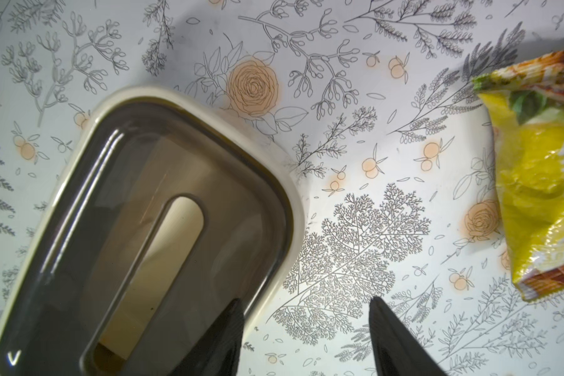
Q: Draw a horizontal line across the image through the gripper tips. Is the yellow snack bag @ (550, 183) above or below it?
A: above
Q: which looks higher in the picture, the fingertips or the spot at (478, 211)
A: the spot at (478, 211)
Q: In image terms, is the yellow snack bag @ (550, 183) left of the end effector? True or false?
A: false
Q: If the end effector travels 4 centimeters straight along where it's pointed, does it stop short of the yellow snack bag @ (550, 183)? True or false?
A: true
